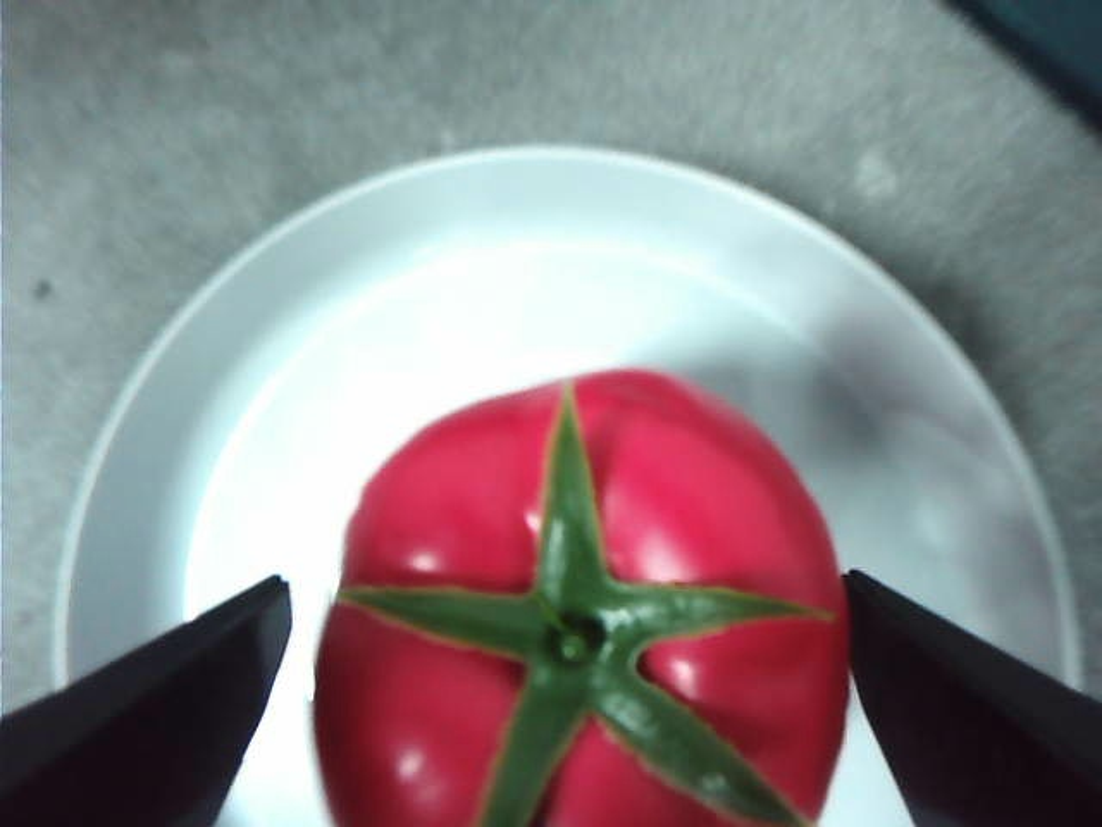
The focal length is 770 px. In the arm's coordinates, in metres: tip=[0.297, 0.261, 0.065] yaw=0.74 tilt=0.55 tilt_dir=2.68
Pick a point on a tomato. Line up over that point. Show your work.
Tomato: at (588, 628)
Going straight down, the gripper lands at: (570, 598)
Error right in the image ~ 0.008 m
Error up in the image ~ 0.000 m
Image right, in the arm's axes = (cos(yaw), sin(yaw)) = (cos(0.74), sin(0.74)) = (0.738, 0.674)
Image up, in the arm's axes = (-sin(yaw), cos(yaw)) = (-0.674, 0.738)
Move = error right * image right + error up * image up = 0.008 * (0.738, 0.674) + 0.000 * (-0.674, 0.738) = (0.006, 0.005) m
Target = tip + move = (0.297, 0.261) + (0.006, 0.005) = (0.303, 0.266) m
Length of the move = sqrt(0.006**2 + 0.005**2) = 0.008 m
Lined up before moving (within 0.02 m)? 0.008 < 0.02, so yes
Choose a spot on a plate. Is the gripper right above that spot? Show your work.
Plate: at (450, 283)
Going straight down, the gripper lands at: (570, 598)
Error right in the image ~ -0.032 m
Error up in the image ~ 0.060 m
Image right, in the arm's axes = (cos(yaw), sin(yaw)) = (cos(0.74), sin(0.74)) = (0.738, 0.674)
Image up, in the arm's axes = (-sin(yaw), cos(yaw)) = (-0.674, 0.738)
Move = error right * image right + error up * image up = -0.032 * (0.738, 0.674) + 0.060 * (-0.674, 0.738) = (-0.064, 0.023) m
Target = tip + move = (0.297, 0.261) + (-0.064, 0.023) = (0.233, 0.284) m
Length of the move = sqrt((-0.064)**2 + 0.023**2) = 0.068 m
Lined up (within 0.02 m)? 0.068 >= 0.02, so no
